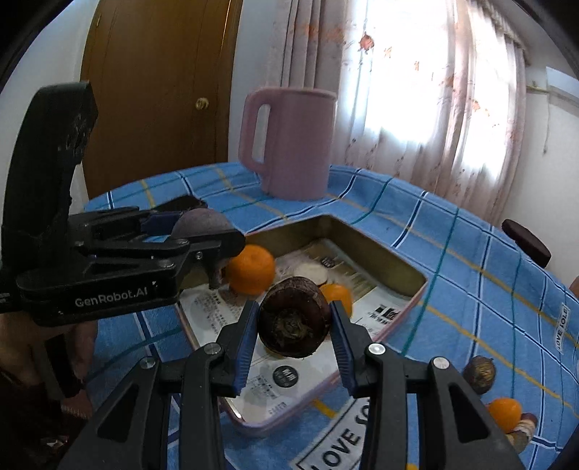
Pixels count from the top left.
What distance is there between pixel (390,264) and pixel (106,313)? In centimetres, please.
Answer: approx. 23.3 cm
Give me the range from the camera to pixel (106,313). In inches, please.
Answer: approx. 2.5 in
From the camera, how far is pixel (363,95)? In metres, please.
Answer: approx. 0.837 m
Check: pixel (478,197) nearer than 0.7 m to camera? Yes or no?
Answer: no
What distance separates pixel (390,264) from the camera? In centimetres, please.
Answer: approx. 21.5 cm
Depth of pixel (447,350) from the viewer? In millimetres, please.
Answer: approx. 162 mm
